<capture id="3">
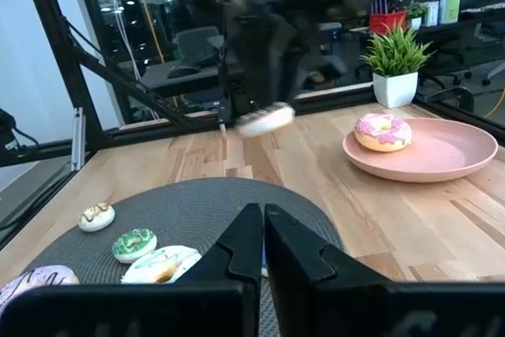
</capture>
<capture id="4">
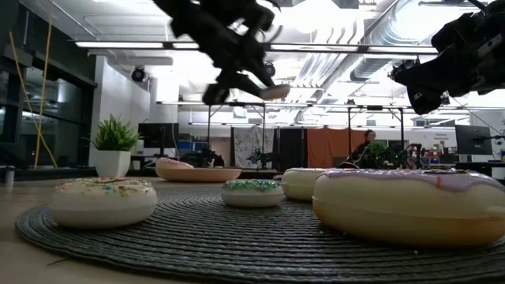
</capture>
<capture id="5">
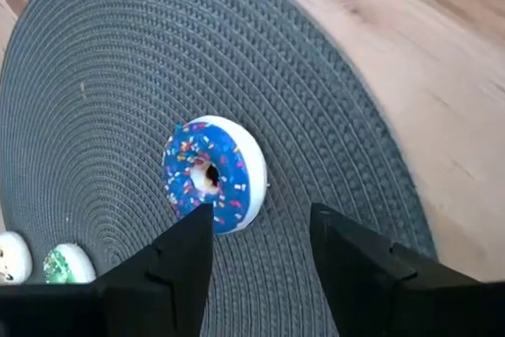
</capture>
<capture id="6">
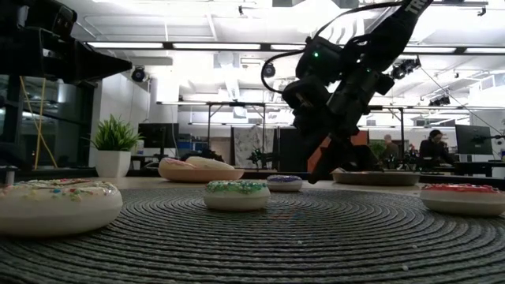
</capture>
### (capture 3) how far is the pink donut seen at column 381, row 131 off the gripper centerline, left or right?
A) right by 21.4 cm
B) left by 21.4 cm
A

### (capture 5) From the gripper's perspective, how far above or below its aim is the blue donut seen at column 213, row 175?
Up by 0.3 cm.

